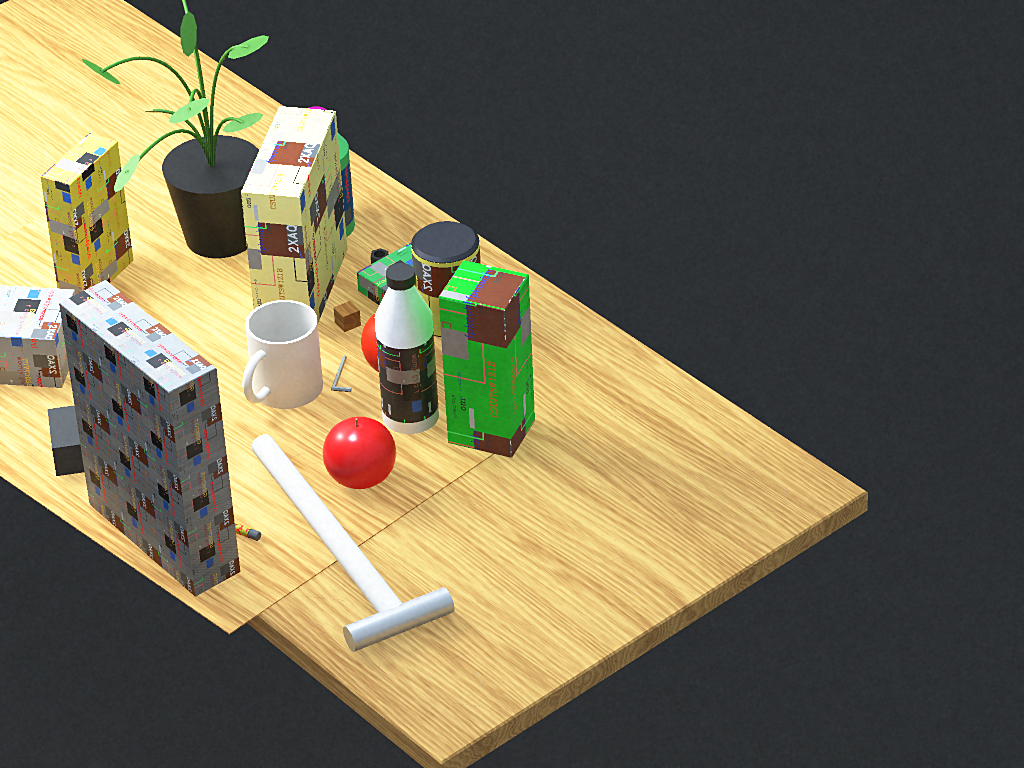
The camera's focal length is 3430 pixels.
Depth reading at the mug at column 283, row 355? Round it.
3.6 metres

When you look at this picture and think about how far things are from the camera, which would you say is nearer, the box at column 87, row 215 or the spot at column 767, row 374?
the box at column 87, row 215

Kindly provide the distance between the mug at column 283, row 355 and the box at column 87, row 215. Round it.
0.3 metres

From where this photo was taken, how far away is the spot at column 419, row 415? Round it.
3.6 metres

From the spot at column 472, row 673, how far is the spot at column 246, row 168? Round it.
0.8 metres

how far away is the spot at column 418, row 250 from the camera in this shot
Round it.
3.7 metres

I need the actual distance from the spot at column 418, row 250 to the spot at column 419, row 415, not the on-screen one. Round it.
0.2 metres

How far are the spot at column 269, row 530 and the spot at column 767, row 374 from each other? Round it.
1.7 metres

